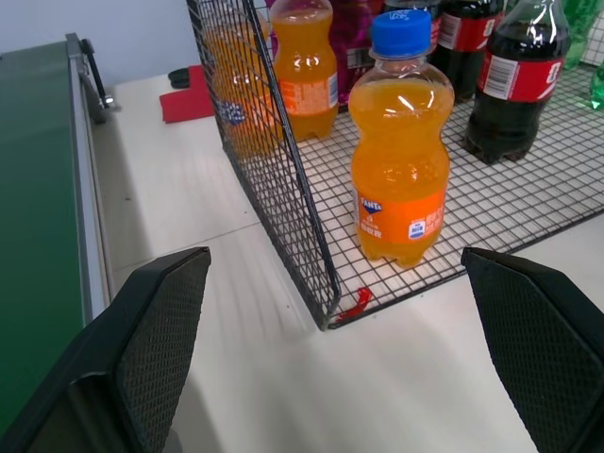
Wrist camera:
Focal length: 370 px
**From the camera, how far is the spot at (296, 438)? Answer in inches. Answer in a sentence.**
The distance from the camera to the spot at (296, 438) is 7.9 inches.

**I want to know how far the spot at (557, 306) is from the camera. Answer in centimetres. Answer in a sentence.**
In camera coordinates, the spot at (557, 306) has a depth of 6.6 centimetres.

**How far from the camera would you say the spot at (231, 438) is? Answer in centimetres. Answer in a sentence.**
From the lens, the spot at (231, 438) is about 20.3 centimetres away.

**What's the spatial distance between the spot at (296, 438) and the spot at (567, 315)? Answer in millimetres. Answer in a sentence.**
A string stretched from the spot at (296, 438) to the spot at (567, 315) would measure 175 millimetres.

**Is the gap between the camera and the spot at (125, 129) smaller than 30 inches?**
Yes.

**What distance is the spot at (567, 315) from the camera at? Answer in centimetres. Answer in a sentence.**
The spot at (567, 315) sits 6.4 centimetres from the camera.

